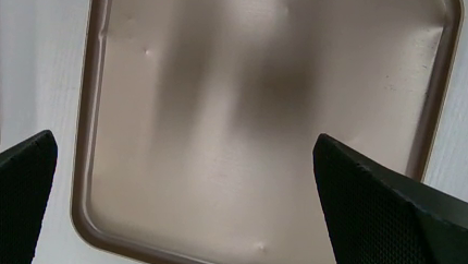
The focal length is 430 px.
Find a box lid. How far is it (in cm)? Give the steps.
Pixel: (266, 94)
Opposite edges: (81, 99), (430, 149)
Apparent size = sqrt((430 - 81)^2 + (149 - 99)^2) = 353 px
True size: about 19.1 cm
Depth = focal length * true size / apparent size = 430 * 19.1 / 353 = 23.3 cm
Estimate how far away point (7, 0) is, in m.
0.259
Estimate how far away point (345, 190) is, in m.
0.120
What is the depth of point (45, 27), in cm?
25.6
